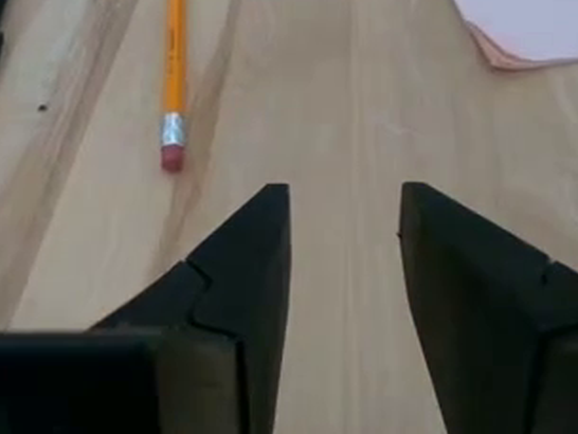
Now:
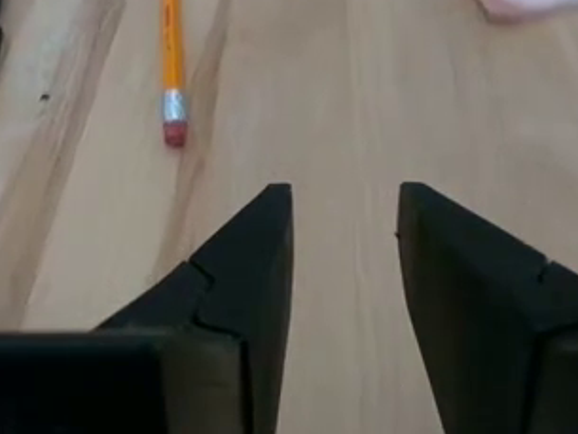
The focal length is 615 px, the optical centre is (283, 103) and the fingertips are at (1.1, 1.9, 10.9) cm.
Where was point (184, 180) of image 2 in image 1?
[179, 205]
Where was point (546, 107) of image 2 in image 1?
[541, 159]
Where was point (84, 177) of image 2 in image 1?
[78, 193]
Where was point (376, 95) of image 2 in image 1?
[375, 131]
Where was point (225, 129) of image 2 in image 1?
[223, 154]
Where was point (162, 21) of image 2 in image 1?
[166, 44]
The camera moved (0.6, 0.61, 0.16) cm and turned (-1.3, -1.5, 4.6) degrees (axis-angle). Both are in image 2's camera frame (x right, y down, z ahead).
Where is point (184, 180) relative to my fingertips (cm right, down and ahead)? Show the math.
In image 1: (179, 205)
Lens distortion: small
Without the rotation = (179, 205) rotated by (1.3, 1.5, -4.6) degrees = (204, 198)
Disparity in x = 204 - 184 = 20 px
Pixels from centre = 204 - 283 = -79 px
Depth = (focal length * move right - pixels from centre * move ahead) / disparity = (615 * 0.6 - (-79) * 0.16) / 20 = (369 - (-12.64)) / 20 = 381.64 / 20 = 19.1 cm
Right of the camera = (x - centre x) * depth / focal length = (184 - 283) * 19.1 / 615 = -3.1 cm
Down from the camera = (y - centre y) * depth / focal length = (180 - 103) * 19.1 / 615 = 2.4 cm
From the fingertips = (right, down, depth) - fingertips = (-3.1, 2.4, 19.1) - (1.1, 1.9, 10.9) = (-4.2, 0.5, 8.2) cm
Between the fingers? no
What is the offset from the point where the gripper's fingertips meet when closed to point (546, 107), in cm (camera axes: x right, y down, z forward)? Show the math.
In image 1: (541, 159)
Lens distortion: small
Without the rotation = (541, 159) rotated by (1.3, 1.5, -4.6) degrees = (563, 124)
Disparity in x = 563 - 546 = 17 px
Pixels from centre = 563 - 283 = 280 px
Depth = (focal length * move right - pixels from centre * move ahead) / disparity = (615 * 0.6 - 280 * 0.16) / 17 = (369 - 44.8) / 17 = 324.2 / 17 = 19.1 cm
Right of the camera = (x - centre x) * depth / focal length = (546 - 283) * 19.1 / 615 = 8.2 cm
Down from the camera = (y - centre y) * depth / focal length = (107 - 103) * 19.1 / 615 = 0.1 cm
From the fingertips = (right, down, depth) - fingertips = (8.2, 0.1, 19.1) - (1.1, 1.9, 10.9) = (7.1, -1.8, 8.2) cm
Between the fingers? no
